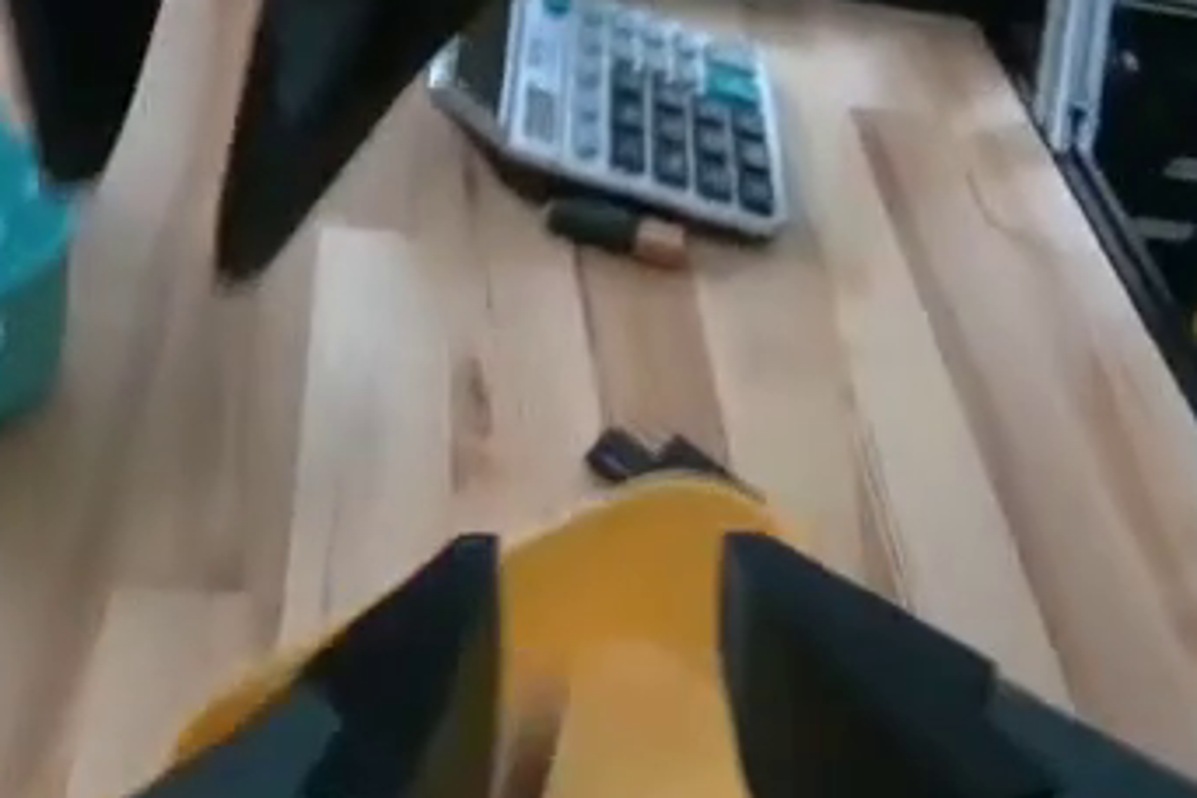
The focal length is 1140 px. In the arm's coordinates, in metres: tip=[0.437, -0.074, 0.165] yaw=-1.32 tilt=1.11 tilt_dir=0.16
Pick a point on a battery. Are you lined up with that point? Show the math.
Battery: at (621, 232)
Spot straight below the gripper: below the image
Error right in the image ~ 0.050 m
Error up in the image ~ 0.253 m
Image right, in the arm's axes = (cos(yaw), sin(yaw)) = (cos(-1.32), sin(-1.32)) = (0.248, -0.969)
Image up, in the arm's axes = (-sin(yaw), cos(yaw)) = (0.969, 0.248)
Move = error right * image right + error up * image up = 0.050 * (0.248, -0.969) + 0.253 * (0.969, 0.248) = (0.258, 0.014) m
Target = tip + move = (0.437, -0.074) + (0.258, 0.014) = (0.695, -0.060) m
Distance to move = sqrt(0.258**2 + 0.014**2) = 0.258 m
Lined up (within 0.02 m)? 0.258 >= 0.02, so no
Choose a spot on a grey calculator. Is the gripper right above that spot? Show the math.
Grey calculator: at (628, 99)
Spot straight below the gripper: below the image
Error right in the image ~ 0.053 m
Error up in the image ~ 0.311 m
Image right, in the arm's axes = (cos(yaw), sin(yaw)) = (cos(-1.32), sin(-1.32)) = (0.248, -0.969)
Image up, in the arm's axes = (-sin(yaw), cos(yaw)) = (0.969, 0.248)
Move = error right * image right + error up * image up = 0.053 * (0.248, -0.969) + 0.311 * (0.969, 0.248) = (0.315, 0.026) m
Target = tip + move = (0.437, -0.074) + (0.315, 0.026) = (0.752, -0.048) m
Distance to move = sqrt(0.315**2 + 0.026**2) = 0.316 m
Lined up (within 0.02 m)? 0.316 >= 0.02, so no
